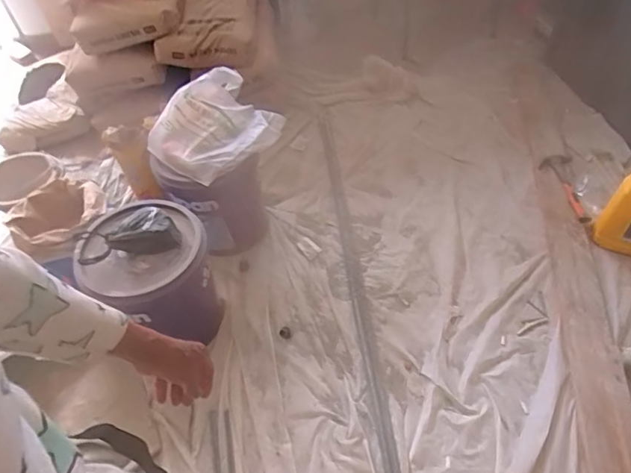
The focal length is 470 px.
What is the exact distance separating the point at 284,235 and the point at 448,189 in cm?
59.5

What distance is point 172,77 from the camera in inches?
70.92

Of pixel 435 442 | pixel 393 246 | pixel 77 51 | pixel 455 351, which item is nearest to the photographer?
pixel 435 442

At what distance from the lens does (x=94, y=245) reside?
1.096 meters

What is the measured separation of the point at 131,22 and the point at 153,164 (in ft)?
2.100

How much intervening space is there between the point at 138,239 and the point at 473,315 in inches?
36.88

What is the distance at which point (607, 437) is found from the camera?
1064mm

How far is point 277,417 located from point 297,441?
8.3 centimetres

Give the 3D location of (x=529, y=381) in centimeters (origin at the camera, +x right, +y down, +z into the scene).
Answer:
(56.1, 38.1, 121.2)

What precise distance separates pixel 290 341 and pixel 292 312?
0.316 ft

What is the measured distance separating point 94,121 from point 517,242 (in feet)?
5.320

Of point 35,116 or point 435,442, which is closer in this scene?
point 435,442

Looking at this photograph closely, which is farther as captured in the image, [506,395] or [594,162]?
[594,162]

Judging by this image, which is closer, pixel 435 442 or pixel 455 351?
pixel 435 442

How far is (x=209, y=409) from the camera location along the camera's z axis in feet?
4.050

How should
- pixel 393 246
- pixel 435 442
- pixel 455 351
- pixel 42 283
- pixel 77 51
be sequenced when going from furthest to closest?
pixel 77 51 > pixel 393 246 > pixel 455 351 > pixel 435 442 > pixel 42 283

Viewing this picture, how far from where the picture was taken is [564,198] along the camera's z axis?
1.543m

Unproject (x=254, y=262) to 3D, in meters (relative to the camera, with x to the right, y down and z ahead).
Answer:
(-0.194, 0.085, 1.510)

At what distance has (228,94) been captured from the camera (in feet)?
4.597

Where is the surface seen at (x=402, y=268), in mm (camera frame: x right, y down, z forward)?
(276, 100, 1471)

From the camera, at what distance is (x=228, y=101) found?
138.5cm

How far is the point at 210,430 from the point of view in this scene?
47.55 inches

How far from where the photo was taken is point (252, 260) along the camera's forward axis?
1.517m
